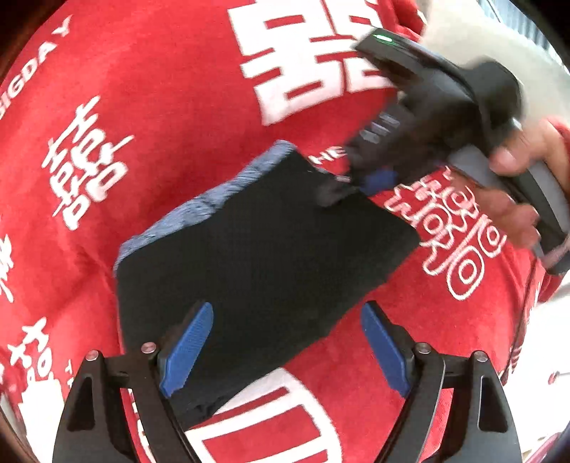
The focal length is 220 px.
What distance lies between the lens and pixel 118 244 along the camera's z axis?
293mm

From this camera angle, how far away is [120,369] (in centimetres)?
5.3

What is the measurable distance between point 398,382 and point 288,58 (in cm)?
38.1

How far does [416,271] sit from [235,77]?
0.330 meters

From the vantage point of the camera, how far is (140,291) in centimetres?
19.8

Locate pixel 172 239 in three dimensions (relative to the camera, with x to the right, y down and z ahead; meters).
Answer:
(-0.132, -0.004, 0.229)

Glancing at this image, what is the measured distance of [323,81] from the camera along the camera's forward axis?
299 millimetres

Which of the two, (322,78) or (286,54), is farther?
(322,78)

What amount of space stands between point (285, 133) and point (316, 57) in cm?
15.0

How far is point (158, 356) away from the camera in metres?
0.066

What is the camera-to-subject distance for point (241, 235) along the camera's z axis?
0.220m

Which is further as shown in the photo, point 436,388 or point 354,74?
point 354,74

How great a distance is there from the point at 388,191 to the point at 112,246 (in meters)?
0.433

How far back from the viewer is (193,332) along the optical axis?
0.296 ft

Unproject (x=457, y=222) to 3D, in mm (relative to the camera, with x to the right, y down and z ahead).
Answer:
(215, -26, 217)

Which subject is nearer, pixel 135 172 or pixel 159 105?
pixel 159 105

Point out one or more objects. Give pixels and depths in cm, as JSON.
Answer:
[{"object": "grey-blue waistband", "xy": [200, 207], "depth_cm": 24.3}, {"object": "red blanket", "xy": [160, 89], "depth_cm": 19.3}]

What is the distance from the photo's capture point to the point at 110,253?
11.46 inches
